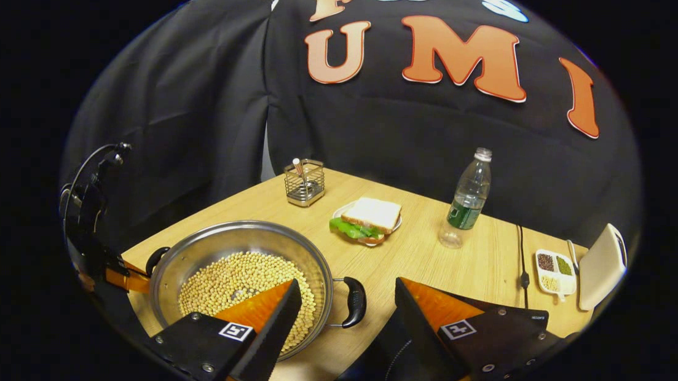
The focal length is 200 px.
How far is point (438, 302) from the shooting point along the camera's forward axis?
0.286 ft

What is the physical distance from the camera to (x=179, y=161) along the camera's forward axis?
0.75 m

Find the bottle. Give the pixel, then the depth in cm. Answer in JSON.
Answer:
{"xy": [468, 201], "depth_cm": 27.2}

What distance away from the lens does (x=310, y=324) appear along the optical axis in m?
0.17

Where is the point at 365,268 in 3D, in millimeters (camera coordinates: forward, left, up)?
(308, -44, -144)

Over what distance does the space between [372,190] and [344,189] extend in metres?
0.08

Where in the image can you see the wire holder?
[304,182]

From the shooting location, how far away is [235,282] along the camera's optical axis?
0.24 meters

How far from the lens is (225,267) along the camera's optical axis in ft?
0.87

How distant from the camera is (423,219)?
433mm

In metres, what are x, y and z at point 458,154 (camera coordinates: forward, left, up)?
(0.509, -0.343, 0.128)

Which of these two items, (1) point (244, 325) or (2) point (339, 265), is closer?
(1) point (244, 325)

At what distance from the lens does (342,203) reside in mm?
525

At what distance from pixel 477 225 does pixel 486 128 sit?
1.037ft

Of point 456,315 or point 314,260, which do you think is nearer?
point 456,315

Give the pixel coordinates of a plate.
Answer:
(397, 223)

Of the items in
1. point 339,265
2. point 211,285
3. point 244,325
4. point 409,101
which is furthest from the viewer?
point 409,101

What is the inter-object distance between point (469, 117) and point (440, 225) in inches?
14.51

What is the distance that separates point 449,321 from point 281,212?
18.49 inches

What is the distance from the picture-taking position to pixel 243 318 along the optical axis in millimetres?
75

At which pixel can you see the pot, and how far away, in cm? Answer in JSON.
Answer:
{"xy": [241, 265], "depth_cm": 27.1}
